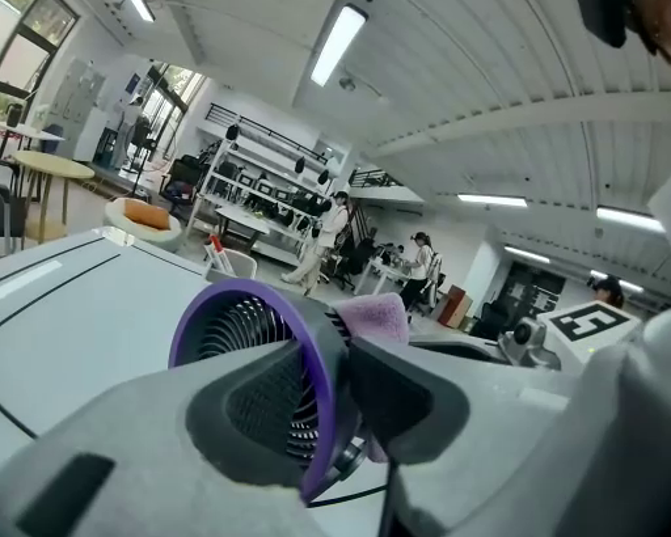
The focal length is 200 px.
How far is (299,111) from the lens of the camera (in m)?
2.969

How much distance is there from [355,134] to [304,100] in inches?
47.25

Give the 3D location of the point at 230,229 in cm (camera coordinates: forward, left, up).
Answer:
(260.8, 153.3, 53.5)

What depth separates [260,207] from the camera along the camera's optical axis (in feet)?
10.413

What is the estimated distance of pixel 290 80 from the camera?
224.3 centimetres

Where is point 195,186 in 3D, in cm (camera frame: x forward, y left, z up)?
(273.1, 238.6, 134.1)

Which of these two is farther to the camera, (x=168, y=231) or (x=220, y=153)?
(x=220, y=153)

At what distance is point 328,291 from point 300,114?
3326 millimetres

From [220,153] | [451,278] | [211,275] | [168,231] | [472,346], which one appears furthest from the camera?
[451,278]

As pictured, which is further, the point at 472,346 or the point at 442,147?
the point at 442,147

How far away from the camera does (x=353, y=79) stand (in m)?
1.878

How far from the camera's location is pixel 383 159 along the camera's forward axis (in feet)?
12.243

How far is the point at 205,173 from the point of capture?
2.843 m

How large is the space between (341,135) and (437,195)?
273.3 centimetres

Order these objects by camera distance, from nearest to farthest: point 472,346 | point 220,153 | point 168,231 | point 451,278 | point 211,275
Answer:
point 472,346, point 211,275, point 168,231, point 220,153, point 451,278

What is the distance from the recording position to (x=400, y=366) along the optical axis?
82mm

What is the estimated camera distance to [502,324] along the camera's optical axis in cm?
281.1

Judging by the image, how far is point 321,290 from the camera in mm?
3327

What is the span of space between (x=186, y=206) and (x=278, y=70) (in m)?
2.641

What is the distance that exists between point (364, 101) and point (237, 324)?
130.91 inches

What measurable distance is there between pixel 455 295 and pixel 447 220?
6.266ft

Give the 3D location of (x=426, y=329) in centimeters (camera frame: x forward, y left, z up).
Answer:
(372.1, -178.4, -122.8)

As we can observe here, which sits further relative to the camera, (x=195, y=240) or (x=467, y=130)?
(x=195, y=240)
